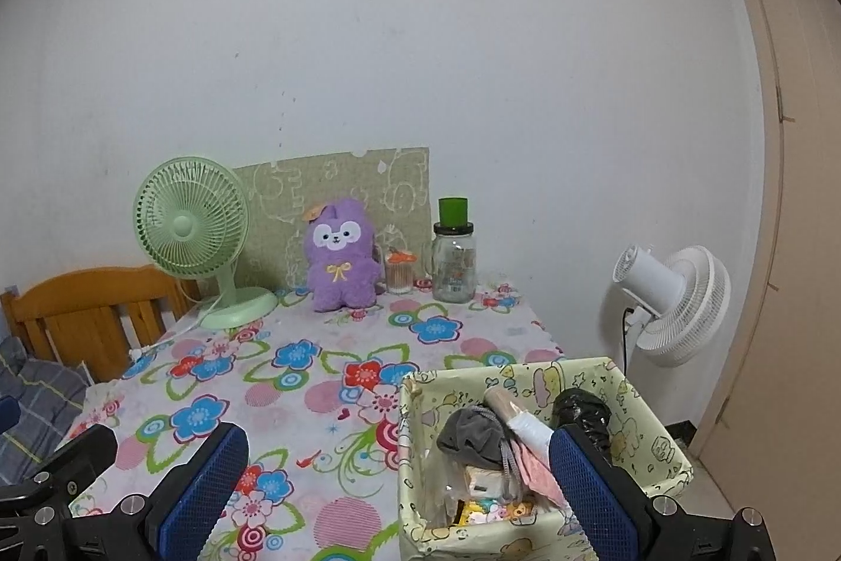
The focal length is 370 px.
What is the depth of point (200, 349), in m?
0.57
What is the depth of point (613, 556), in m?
0.06
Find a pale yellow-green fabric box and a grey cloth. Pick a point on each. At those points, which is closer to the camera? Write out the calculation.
Pale yellow-green fabric box: at (543, 543), depth ≈ 16.8 cm
Grey cloth: at (474, 436), depth ≈ 25.5 cm
Comparison: 16.8 < 25.5
Closer to the camera: pale yellow-green fabric box
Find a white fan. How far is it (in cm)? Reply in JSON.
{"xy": [681, 295], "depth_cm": 60.1}
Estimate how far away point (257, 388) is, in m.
0.46
